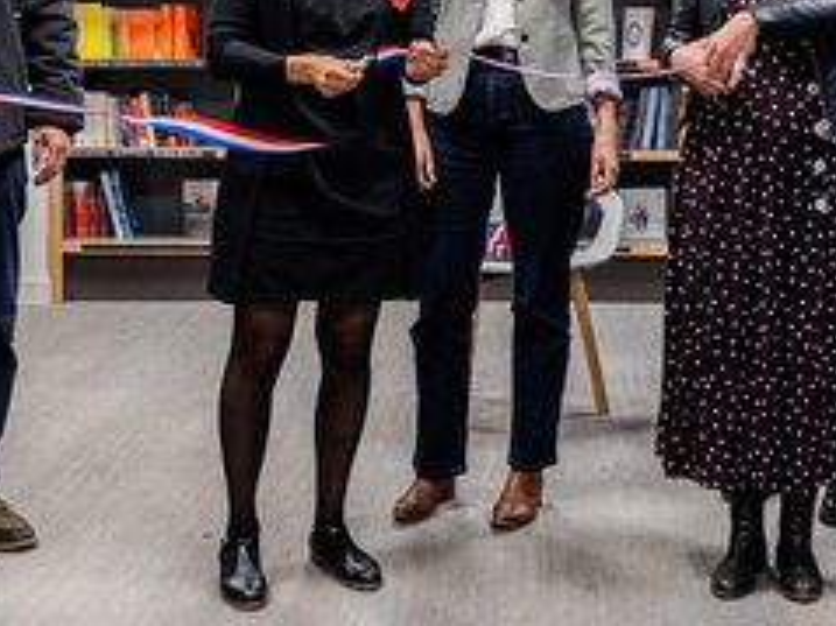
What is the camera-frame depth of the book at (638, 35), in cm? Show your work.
Edge pixels: (639, 6), (636, 64)
True size parallel to the image plane ~ 25.3 cm
Size in pixels = sqrt((639 - 636)**2 + (64 - 6)**2) = 58 px
Focal length ~ 1590 px
Depth = focal length * true size / size in pixels = 1590 * 25.3 / 58 = 693.6 cm
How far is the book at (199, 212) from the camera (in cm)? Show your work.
Edge pixels: (201, 178), (196, 238)
True size parallel to the image plane ~ 25.5 cm
Size in pixels = sqrt((201 - 196)**2 + (238 - 178)**2) = 60 px
Depth = focal length * true size / size in pixels = 1590 * 25.5 / 60 = 675.8 cm
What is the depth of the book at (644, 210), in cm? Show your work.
Edge pixels: (644, 187), (644, 239)
True size parallel to the image plane ~ 22.7 cm
Size in pixels = 239 - 187 = 52 px
Depth = focal length * true size / size in pixels = 1590 * 22.7 / 52 = 694.1 cm
